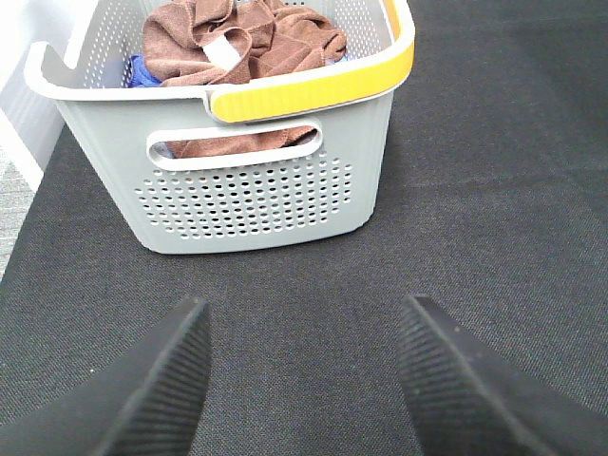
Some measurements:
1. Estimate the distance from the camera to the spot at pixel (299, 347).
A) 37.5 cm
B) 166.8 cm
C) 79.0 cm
A
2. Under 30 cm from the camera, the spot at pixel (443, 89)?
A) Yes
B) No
B
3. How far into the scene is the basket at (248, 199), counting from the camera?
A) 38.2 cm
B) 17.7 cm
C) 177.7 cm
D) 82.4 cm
A
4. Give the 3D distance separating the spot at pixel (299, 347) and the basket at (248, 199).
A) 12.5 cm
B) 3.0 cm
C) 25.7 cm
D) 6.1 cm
A
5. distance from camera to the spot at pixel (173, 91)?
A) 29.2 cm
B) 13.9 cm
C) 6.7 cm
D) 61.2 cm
A
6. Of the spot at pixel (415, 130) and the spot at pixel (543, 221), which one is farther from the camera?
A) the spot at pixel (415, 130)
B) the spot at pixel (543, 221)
A
